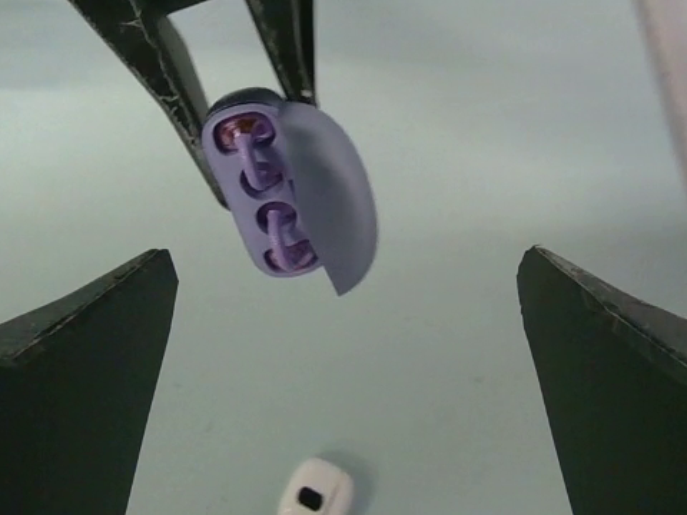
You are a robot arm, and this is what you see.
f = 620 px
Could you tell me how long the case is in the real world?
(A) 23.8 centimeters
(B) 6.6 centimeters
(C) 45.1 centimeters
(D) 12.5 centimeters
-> B
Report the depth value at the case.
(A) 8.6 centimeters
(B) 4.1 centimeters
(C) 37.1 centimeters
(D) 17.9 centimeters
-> D
